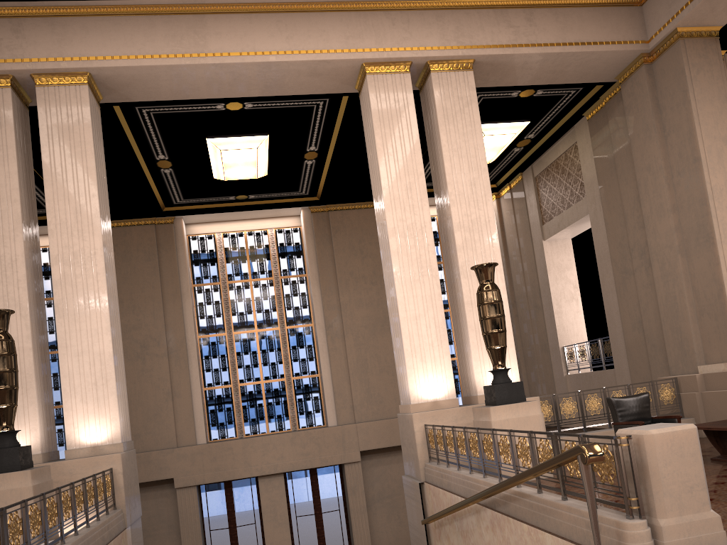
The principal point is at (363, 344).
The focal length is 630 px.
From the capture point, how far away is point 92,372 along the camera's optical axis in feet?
27.9

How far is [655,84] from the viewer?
1044cm

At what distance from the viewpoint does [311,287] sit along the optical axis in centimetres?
1600

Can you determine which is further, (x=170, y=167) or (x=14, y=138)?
(x=170, y=167)

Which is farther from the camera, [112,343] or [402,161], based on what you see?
[402,161]

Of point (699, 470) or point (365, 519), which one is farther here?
point (365, 519)

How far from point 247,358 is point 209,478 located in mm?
3191

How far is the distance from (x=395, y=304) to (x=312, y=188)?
683 centimetres

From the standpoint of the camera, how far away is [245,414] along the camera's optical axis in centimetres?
1596

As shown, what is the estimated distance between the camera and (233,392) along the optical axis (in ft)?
52.3

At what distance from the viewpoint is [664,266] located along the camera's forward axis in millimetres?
10524

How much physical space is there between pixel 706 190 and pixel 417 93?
4904 mm

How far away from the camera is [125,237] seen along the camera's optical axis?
15313 mm

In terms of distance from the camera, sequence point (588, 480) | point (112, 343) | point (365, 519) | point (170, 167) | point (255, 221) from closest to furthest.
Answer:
point (588, 480), point (112, 343), point (170, 167), point (365, 519), point (255, 221)

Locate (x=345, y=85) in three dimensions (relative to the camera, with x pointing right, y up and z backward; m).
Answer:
(-0.30, 4.22, -10.20)

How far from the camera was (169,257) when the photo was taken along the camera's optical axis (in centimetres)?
1547

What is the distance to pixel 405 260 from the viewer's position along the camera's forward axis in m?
9.40

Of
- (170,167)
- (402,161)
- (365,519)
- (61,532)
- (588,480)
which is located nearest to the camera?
(588,480)

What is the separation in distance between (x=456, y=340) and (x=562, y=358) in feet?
18.8

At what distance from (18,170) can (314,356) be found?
8.92 meters

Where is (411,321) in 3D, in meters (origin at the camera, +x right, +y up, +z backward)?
(0.71, 0.33, -9.31)

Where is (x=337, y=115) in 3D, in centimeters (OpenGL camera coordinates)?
(-48, 423, -1156)

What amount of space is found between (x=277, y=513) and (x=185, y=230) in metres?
7.53
